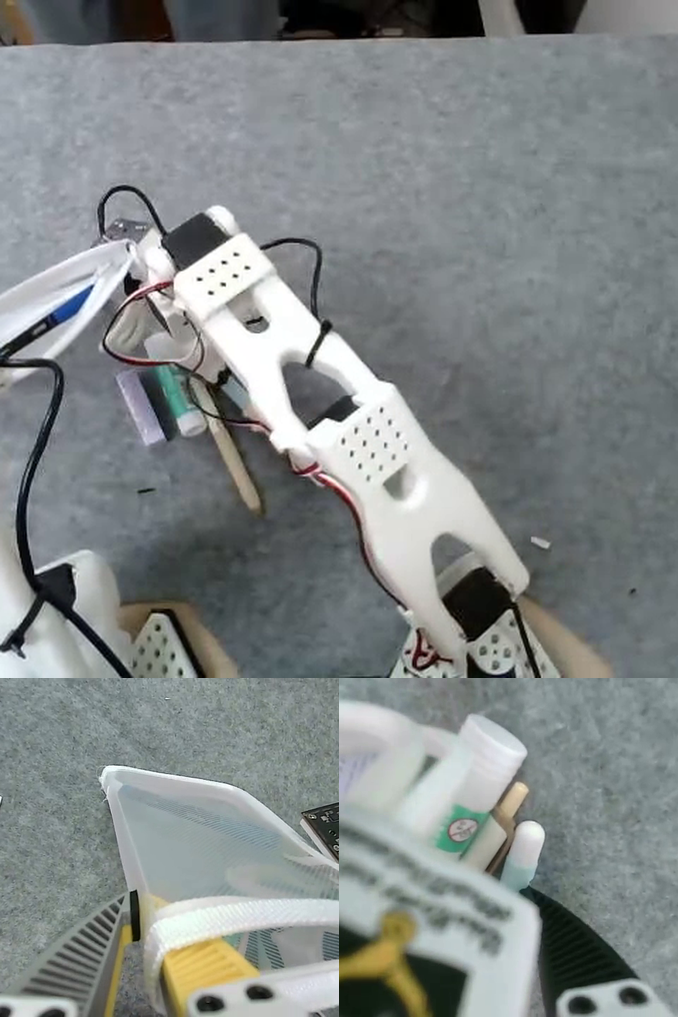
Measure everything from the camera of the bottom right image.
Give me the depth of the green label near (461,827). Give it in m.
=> Approximately 0.099 m
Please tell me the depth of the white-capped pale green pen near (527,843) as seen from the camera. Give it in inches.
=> Approximately 4.2 in
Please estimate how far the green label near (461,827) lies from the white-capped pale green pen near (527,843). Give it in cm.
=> Approximately 2.3 cm
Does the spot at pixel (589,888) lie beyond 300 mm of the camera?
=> No
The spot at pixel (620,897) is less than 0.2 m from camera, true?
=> Yes
